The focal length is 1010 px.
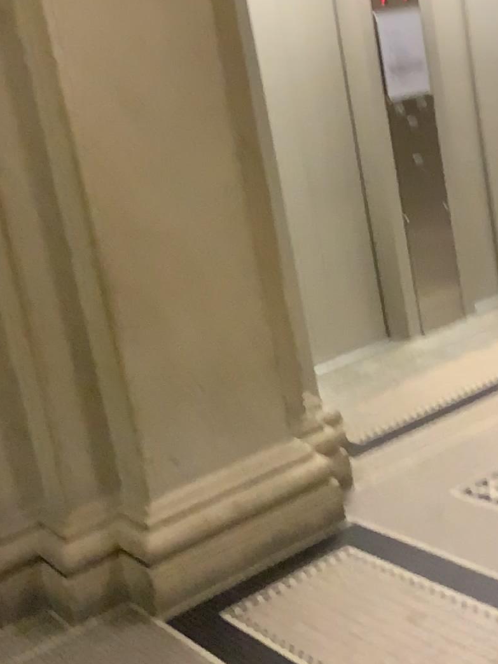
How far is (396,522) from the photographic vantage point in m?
3.24

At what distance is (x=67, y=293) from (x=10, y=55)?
2.31 feet

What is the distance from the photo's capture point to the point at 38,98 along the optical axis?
9.26 feet

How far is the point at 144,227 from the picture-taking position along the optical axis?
294 cm

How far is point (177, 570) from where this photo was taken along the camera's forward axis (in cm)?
305

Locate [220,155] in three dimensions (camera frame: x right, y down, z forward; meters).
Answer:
(-0.09, -0.55, 3.08)

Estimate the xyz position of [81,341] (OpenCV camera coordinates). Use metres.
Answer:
(-0.50, 0.03, 3.00)

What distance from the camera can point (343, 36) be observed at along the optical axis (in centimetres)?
490

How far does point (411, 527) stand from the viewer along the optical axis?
3.19 meters

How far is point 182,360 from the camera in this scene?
306 centimetres

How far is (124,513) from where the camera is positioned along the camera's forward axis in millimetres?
3029

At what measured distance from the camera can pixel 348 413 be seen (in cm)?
426

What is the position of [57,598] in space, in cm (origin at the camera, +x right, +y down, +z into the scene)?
(-57, 80, 308)
